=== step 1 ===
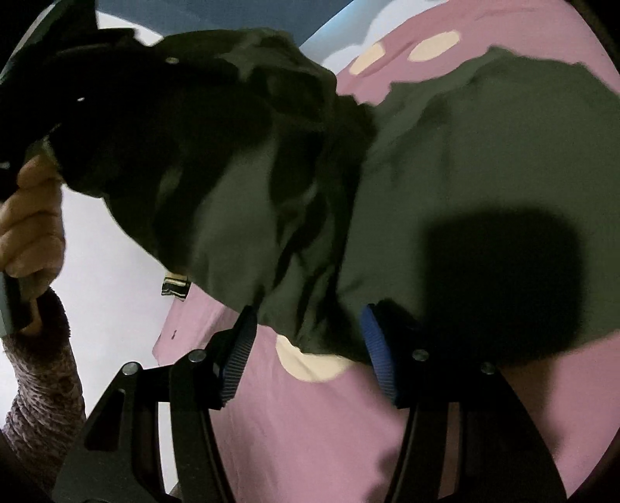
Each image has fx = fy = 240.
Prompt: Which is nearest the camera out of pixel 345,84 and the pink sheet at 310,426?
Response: the pink sheet at 310,426

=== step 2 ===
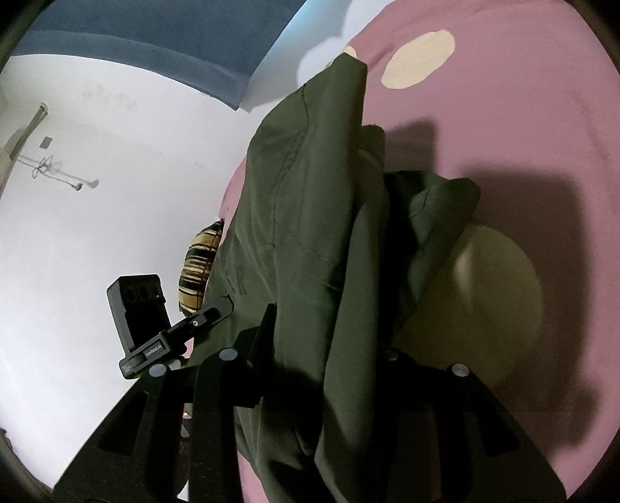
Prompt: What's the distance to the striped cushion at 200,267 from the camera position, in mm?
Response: 817 millimeters

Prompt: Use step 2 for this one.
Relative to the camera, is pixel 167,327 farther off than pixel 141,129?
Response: no

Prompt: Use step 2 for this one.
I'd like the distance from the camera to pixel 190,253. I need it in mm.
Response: 847 millimeters

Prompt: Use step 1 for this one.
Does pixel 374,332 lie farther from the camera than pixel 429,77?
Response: no

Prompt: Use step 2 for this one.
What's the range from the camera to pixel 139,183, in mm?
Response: 1008 millimeters

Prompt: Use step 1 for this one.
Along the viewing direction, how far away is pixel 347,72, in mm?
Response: 421 millimeters

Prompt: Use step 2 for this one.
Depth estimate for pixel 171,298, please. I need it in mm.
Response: 1111 millimeters

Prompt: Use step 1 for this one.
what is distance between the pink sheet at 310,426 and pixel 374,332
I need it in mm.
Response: 110 millimeters

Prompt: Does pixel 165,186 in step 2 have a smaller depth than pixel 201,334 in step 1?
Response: no

